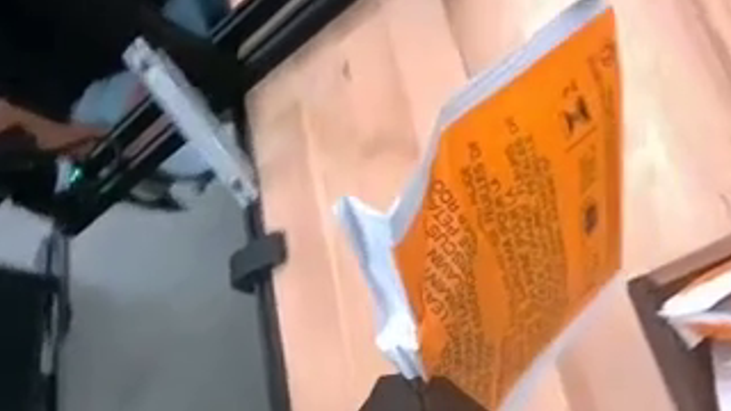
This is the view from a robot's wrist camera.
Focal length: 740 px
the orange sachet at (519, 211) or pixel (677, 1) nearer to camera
That would be the orange sachet at (519, 211).
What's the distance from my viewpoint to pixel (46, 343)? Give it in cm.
236.6 centimeters from the camera.
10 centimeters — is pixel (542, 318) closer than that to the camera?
No.
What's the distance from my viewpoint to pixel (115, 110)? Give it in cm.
Close to 76.0 centimeters.
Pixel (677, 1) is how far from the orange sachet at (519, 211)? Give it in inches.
About 13.6 inches apart.
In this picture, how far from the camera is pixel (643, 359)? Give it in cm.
It's 36.2 centimeters away.
